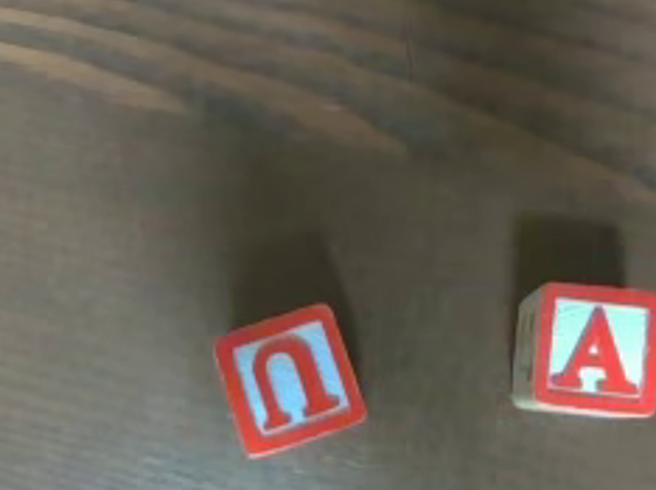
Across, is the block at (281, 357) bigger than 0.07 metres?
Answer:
No.
